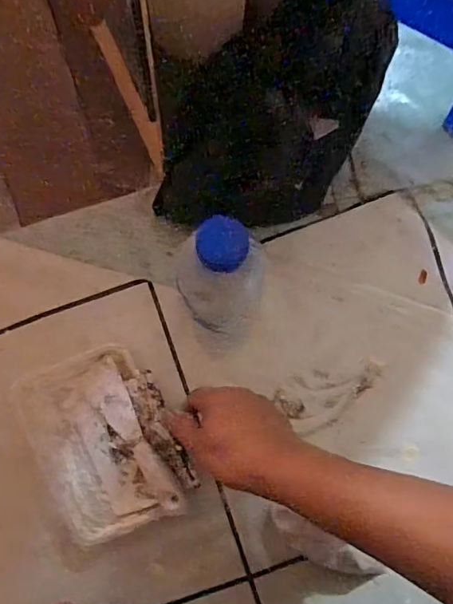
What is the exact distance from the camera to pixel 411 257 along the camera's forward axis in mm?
534

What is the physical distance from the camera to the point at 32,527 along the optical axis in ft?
1.532

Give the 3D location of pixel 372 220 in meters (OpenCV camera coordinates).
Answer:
(0.147, -0.078, 0.534)

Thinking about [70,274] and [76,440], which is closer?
[76,440]

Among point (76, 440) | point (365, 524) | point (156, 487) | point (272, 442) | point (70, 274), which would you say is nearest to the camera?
point (365, 524)

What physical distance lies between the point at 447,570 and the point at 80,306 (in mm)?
397

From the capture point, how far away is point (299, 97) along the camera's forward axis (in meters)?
0.503

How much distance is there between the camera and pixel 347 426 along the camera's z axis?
0.495 m

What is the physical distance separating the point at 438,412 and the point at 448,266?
0.152 meters

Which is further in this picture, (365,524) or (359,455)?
(359,455)

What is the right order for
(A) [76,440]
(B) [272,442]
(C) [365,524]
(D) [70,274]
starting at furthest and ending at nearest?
(D) [70,274]
(A) [76,440]
(B) [272,442]
(C) [365,524]

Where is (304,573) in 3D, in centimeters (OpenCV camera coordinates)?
(7.7, 26.6, 46.1)

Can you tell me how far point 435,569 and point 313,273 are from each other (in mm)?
314

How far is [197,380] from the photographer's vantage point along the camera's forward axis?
1.664ft

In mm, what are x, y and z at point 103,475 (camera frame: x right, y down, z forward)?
(-123, 173, 478)

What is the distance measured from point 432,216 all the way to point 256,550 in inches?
15.04

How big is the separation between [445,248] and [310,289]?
0.142 meters

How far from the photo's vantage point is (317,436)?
1.612ft

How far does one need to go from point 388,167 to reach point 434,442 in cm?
28.7

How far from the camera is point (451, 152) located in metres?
0.583

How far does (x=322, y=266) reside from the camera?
1.756 feet

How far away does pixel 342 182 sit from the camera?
0.559 m
